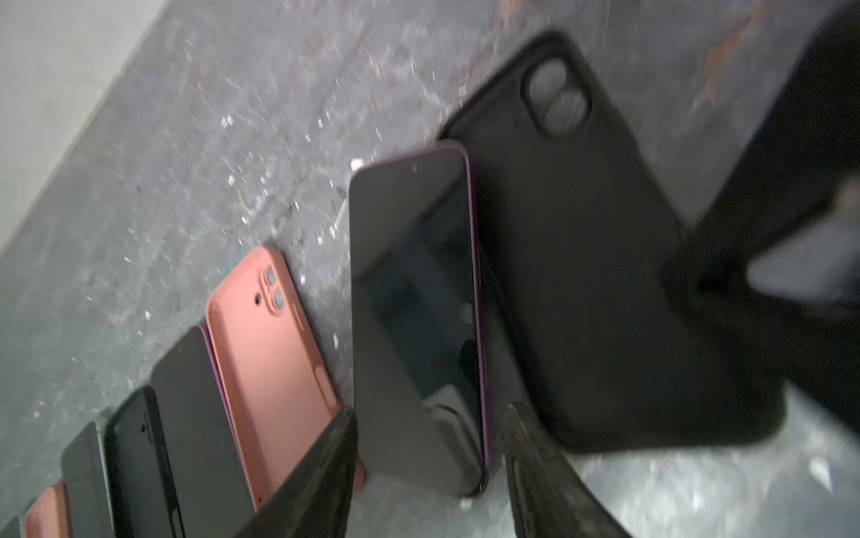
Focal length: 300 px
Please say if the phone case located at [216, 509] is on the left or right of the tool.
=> left
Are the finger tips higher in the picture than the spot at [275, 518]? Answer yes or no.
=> Yes.
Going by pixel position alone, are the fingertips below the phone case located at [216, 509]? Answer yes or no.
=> No.
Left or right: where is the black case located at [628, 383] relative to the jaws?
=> right
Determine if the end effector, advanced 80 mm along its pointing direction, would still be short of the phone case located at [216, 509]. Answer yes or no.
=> No.
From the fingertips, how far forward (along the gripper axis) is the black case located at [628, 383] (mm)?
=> 22
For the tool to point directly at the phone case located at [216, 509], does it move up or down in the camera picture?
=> down
